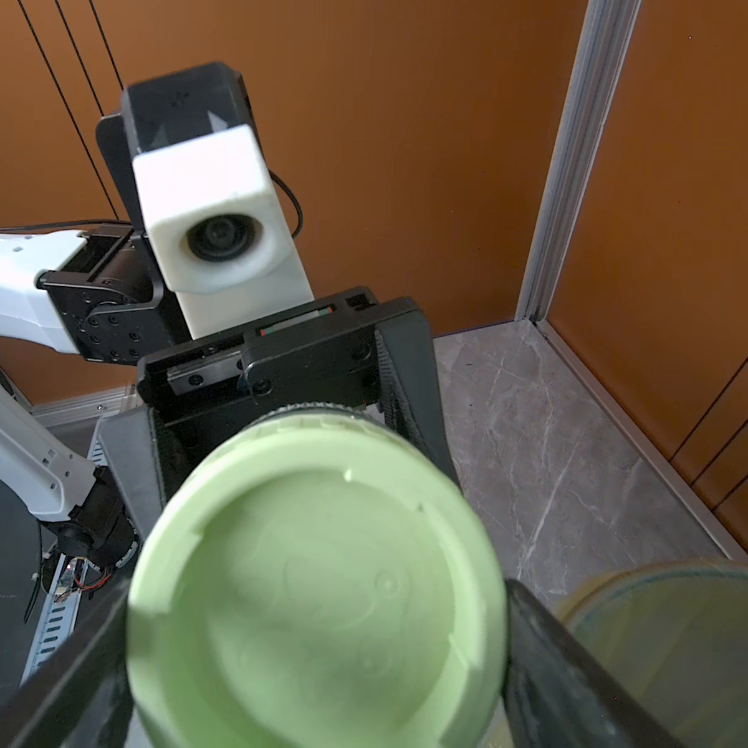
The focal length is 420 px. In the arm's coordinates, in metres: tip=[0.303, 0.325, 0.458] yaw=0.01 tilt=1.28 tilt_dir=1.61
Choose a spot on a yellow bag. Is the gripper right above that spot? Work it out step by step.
Yellow bag: pixel (745, 649)
Going straight down, the gripper lands at: (323, 604)
Offset right in the picture ≈ 0.235 m
Offset up in the picture ≈ 0.043 m, after correcting for the viewing angle (in raw pixels, the point is below the landing spot)
Picture right, in the arm's axes = (cos(yaw), sin(yaw)) = (cos(0.01), sin(0.01)) = (1.000, 0.010)
Picture up, in the arm's axes = (-sin(yaw), cos(yaw)) = (-0.010, 1.000)
Move = offset right · picture right + offset up · picture up = 0.235 · (1.000, 0.010) + 0.043 · (-0.010, 1.000) = (0.235, 0.045) m
Goal = tip + move = (0.303, 0.325) + (0.235, 0.045) = (0.538, 0.370) m
Distance to move = √(0.235² + 0.045²) = 0.239 m
Lined up (within 0.02 m)? 0.239 ≥ 0.02, so no
